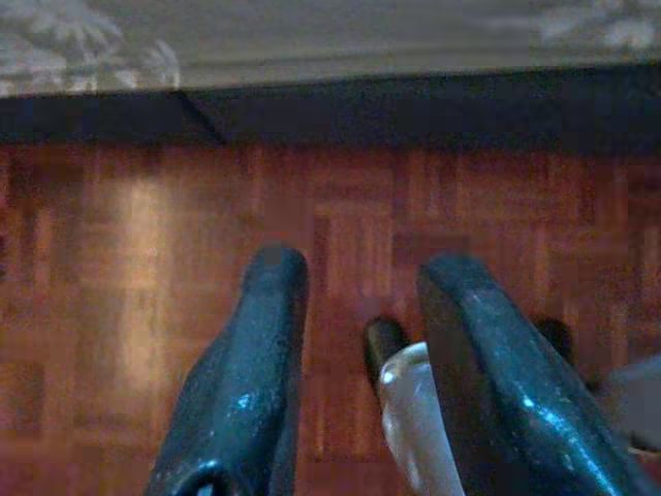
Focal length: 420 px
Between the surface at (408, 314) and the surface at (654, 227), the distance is 0.417 m.
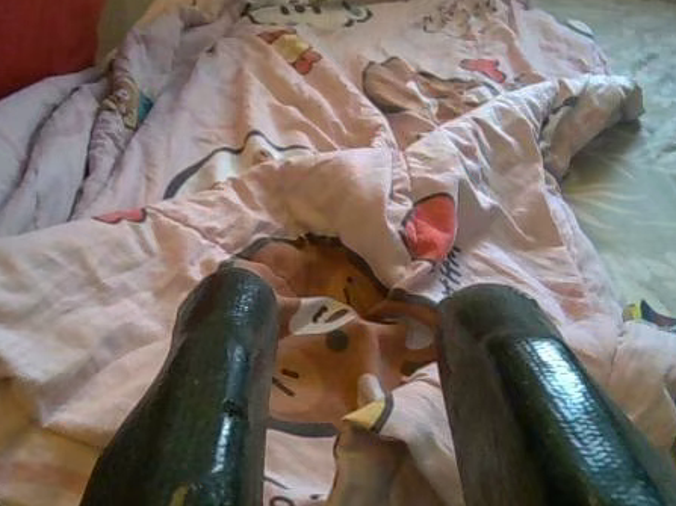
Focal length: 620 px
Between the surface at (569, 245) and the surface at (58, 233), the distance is 0.413 m.
